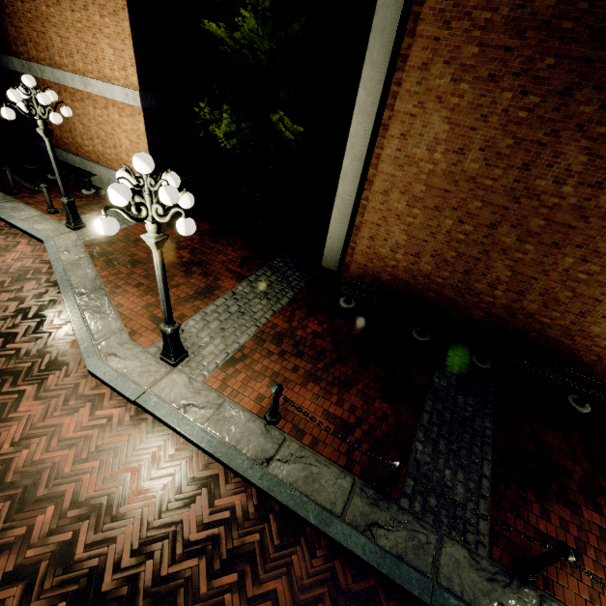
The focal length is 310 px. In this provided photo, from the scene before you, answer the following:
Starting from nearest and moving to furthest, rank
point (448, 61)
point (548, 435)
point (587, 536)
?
point (587, 536)
point (448, 61)
point (548, 435)

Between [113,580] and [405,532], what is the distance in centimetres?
368

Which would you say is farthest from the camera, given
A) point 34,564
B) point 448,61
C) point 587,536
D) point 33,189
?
point 33,189

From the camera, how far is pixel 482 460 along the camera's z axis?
528 cm

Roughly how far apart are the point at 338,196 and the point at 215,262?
3917 mm

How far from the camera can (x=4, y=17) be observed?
32.5ft

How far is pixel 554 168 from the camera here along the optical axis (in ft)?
17.8

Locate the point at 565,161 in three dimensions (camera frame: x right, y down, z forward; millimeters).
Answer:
(4545, -2441, 5315)

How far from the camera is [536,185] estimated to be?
5.65 m

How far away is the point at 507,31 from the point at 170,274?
8288 millimetres

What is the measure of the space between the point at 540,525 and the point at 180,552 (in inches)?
203

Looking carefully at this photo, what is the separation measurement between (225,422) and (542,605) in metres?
4.81

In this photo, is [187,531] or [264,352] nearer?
[187,531]

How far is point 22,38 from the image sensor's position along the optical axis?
9968 mm

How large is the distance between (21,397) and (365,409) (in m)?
5.86

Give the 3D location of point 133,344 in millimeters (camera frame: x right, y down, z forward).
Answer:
(-3344, 820, 6133)

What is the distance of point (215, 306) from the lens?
735cm

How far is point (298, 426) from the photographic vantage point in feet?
17.4

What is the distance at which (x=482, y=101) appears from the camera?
17.8ft

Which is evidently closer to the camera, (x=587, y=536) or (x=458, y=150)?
(x=587, y=536)

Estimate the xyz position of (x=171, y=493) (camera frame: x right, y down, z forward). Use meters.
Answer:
(-1.85, 2.68, 4.37)

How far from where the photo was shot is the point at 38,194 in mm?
10546

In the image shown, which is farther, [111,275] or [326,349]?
[111,275]
